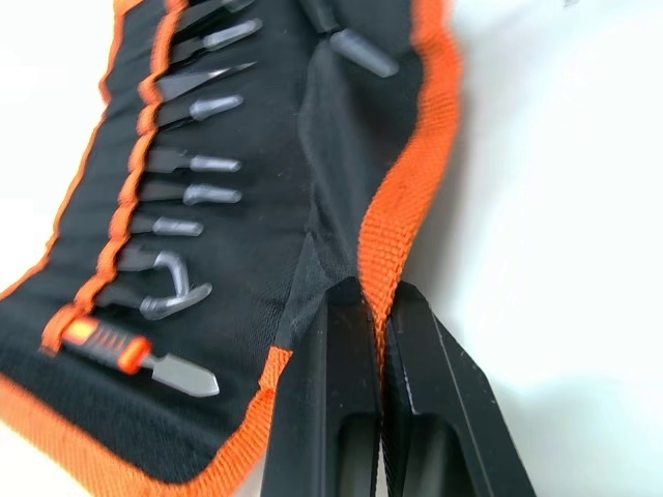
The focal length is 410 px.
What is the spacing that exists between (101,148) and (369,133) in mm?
158

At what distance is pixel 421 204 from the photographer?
0.298 ft

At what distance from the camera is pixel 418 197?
9.3 centimetres

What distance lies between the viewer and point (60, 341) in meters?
0.144

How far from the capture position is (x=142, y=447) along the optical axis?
10.8 centimetres

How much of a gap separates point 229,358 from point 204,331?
1.4 cm

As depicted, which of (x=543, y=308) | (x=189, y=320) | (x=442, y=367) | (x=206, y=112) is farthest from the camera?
(x=206, y=112)

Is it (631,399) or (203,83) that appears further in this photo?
(203,83)

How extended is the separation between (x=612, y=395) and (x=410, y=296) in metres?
0.049

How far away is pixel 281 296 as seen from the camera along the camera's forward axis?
121 millimetres

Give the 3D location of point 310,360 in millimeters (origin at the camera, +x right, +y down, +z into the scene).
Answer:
(-3, 18, 65)

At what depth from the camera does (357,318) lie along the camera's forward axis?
71 millimetres

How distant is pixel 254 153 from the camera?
0.151 metres

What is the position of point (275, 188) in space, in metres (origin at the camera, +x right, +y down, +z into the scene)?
(-0.019, -0.020, 0.141)

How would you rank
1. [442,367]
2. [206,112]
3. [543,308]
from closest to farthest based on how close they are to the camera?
[442,367] → [543,308] → [206,112]

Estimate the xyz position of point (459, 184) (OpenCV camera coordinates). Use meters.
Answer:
(0.036, -0.017, 0.113)

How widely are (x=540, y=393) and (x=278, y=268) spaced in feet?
0.254

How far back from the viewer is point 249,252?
13.5 cm

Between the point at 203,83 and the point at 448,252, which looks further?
the point at 203,83

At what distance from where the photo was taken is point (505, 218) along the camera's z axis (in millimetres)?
104

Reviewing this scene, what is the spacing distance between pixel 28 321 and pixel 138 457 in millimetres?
93

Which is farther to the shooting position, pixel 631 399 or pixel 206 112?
pixel 206 112

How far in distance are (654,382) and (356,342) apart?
0.206ft
